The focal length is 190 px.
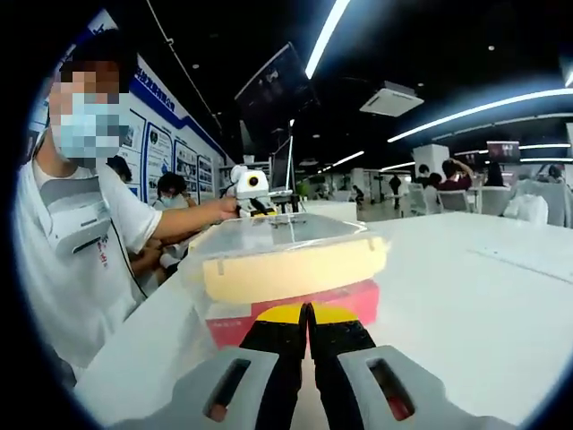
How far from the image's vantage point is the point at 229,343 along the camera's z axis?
12.9cm

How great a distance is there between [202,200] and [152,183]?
188.8cm

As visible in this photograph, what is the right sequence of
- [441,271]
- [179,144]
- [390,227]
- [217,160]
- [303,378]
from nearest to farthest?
1. [303,378]
2. [441,271]
3. [390,227]
4. [179,144]
5. [217,160]

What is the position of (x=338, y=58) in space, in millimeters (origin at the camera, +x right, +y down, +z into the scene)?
(514, -2278, 1950)

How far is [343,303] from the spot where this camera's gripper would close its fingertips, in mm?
29

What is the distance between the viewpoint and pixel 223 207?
44.6cm

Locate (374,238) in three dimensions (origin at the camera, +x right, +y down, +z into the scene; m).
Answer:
(0.056, 0.016, 0.140)

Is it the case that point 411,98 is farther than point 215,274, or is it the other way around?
point 411,98

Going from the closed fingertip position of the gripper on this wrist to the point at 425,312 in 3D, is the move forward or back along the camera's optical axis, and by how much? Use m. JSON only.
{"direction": "forward", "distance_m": 0.022}

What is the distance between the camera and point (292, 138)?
2.664 ft

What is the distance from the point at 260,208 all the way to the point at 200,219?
0.17m

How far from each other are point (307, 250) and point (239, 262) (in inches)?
1.87

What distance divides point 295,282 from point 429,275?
0.716 ft

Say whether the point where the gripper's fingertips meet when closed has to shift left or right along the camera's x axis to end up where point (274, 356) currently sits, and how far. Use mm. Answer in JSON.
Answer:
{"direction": "left", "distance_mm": 22}

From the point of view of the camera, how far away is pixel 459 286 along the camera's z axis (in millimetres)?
174

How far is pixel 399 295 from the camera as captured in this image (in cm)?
19.4

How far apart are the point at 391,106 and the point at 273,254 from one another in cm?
401.5

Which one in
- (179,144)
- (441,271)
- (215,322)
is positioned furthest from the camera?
(179,144)

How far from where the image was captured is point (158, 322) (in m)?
0.14

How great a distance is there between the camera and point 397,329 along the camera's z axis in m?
0.14

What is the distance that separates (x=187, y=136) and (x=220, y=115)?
1163mm

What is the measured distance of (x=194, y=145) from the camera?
3013 millimetres

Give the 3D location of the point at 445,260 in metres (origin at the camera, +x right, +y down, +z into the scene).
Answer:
(0.255, 0.075, 0.263)

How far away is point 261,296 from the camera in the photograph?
0.12 metres

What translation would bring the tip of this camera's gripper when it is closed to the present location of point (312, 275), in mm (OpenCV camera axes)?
(-5, -15, 2)

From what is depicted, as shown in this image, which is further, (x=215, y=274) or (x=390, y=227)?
(x=390, y=227)

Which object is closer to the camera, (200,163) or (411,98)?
(411,98)
